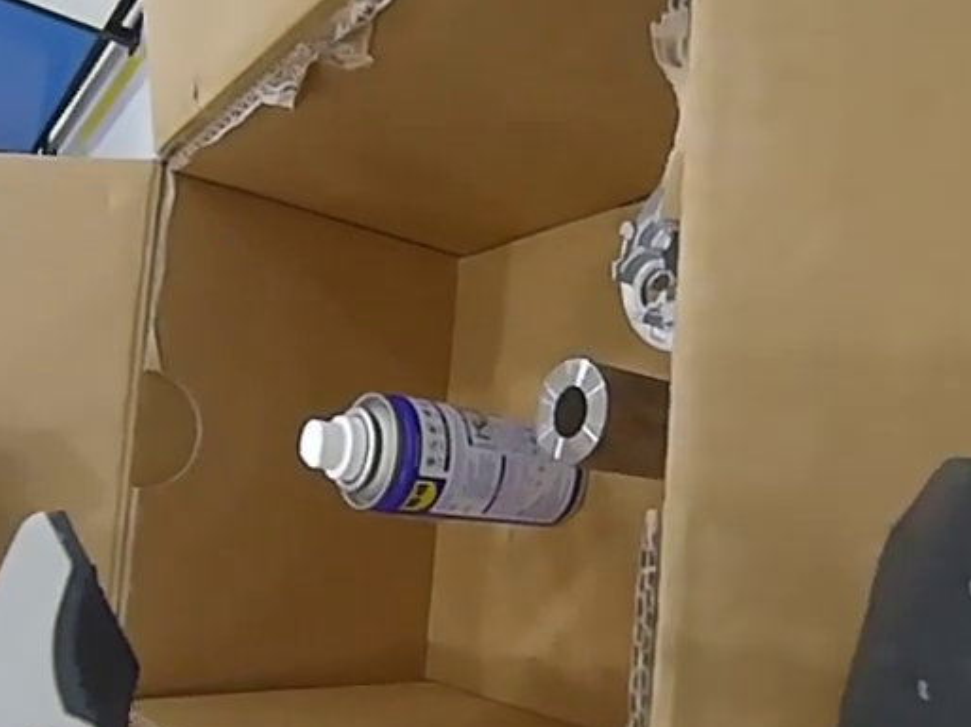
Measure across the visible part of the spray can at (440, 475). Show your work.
Real size ~ 4.1 cm
Edge pixels: (437, 516), (447, 403)
Size in the image = sqrt((447 - 437)**2 + (516 - 403)**2) = 113 px
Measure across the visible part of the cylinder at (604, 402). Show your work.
Real size ~ 3.6 cm
Edge pixels: (596, 471), (610, 364)
Size in the image = sqrt((610 - 596)**2 + (471 - 364)**2) = 108 px
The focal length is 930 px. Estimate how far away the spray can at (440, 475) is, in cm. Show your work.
Distance = focal length * real size / size in the image = 930 * 4.1 / 113 = 33.7 cm
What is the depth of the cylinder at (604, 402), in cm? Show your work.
Distance = focal length * real size / size in the image = 930 * 3.6 / 108 = 31.0 cm
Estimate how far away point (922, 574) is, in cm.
9.6
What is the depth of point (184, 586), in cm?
38.7
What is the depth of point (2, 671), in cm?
9.2
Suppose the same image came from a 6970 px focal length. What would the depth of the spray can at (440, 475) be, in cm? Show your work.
Distance = focal length * real size / size in the image = 6970 * 4.1 / 113 = 252.9 cm
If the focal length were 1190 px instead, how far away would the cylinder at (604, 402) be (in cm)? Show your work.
Distance = focal length * real size / size in the image = 1190 * 3.6 / 108 = 39.7 cm
